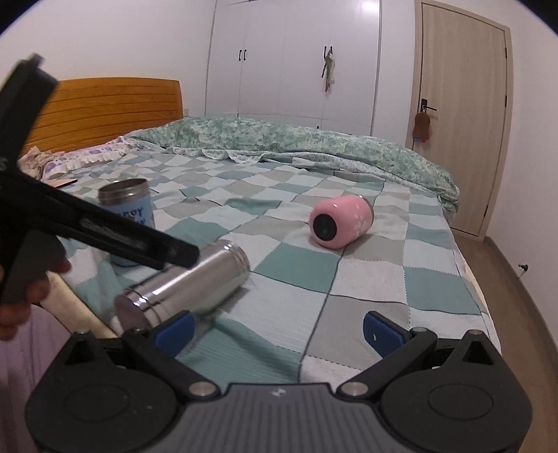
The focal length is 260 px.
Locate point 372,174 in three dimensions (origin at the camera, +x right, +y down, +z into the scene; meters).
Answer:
(0.346, -0.289, 0.898)

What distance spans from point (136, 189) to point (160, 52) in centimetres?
232.9

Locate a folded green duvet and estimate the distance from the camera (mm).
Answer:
(296,139), 1067 mm

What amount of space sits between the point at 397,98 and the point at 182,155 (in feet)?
5.666

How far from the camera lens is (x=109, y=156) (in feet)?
3.673

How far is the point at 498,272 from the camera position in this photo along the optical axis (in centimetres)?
140.8

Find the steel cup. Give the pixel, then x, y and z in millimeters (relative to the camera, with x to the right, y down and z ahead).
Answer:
(188, 289), at (-84, 34, 228)

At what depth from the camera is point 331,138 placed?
1.032m

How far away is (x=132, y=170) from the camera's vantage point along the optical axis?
0.890 metres

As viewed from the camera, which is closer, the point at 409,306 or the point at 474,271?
the point at 409,306

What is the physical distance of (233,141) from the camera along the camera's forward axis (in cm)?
120.1

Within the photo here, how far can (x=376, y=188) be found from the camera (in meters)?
0.826

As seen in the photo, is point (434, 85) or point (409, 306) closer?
point (409, 306)

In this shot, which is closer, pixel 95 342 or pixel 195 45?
pixel 95 342

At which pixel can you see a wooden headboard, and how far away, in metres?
(104,104), 1.306 metres

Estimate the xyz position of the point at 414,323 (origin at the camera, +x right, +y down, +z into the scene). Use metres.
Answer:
(0.145, 0.077, 0.245)

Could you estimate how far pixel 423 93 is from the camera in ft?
5.155

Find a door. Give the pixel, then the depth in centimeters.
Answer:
(460, 139), 159.3 centimeters

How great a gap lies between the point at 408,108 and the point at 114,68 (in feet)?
7.766

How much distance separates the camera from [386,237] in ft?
1.489
